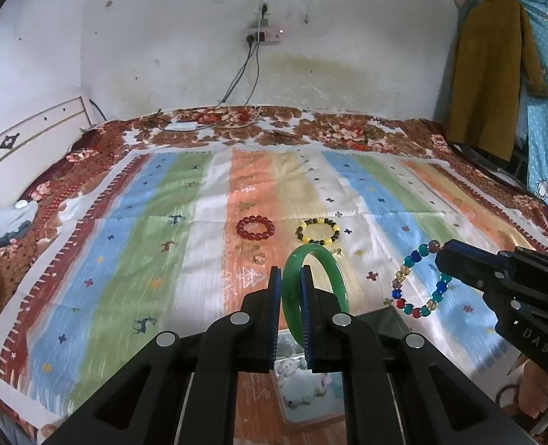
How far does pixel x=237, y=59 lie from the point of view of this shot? About 90.9 cm.
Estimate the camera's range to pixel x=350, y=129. About 100.3 cm.
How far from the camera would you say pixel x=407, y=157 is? About 88.4 cm.
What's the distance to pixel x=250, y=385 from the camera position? About 20.8 cm.
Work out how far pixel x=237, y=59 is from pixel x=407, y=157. About 89.0 cm.
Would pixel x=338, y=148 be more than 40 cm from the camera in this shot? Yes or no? Yes.
